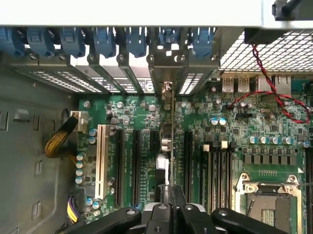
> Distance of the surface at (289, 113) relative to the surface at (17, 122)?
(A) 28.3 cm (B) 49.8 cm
(A) 28.3 cm
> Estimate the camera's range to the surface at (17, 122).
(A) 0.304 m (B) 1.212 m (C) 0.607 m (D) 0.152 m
(D) 0.152 m
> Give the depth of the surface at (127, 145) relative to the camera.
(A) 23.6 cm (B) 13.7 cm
(A) 23.6 cm
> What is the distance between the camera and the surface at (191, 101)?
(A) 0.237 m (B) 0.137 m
(A) 0.237 m
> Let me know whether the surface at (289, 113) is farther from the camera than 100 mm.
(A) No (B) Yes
(B) Yes
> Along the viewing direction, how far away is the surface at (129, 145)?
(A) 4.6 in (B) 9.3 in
(B) 9.3 in
